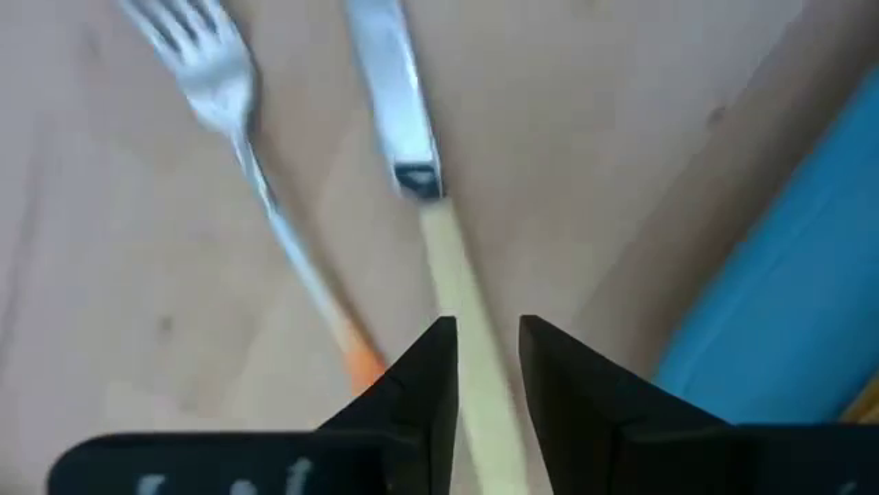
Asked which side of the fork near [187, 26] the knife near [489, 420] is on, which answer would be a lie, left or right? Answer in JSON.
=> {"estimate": "left"}
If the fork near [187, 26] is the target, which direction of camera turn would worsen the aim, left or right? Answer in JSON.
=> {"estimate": "right"}
